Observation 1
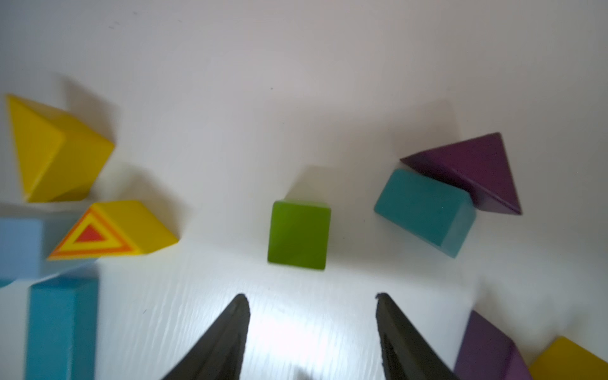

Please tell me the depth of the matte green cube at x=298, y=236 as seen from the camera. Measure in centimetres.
10.7 centimetres
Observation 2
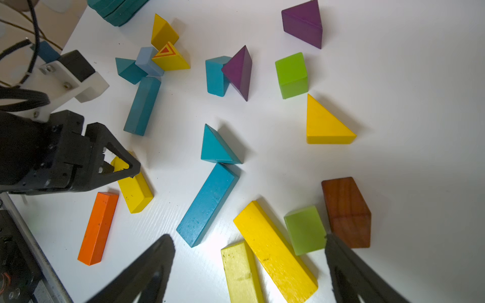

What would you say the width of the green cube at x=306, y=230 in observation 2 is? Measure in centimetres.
3.0 centimetres
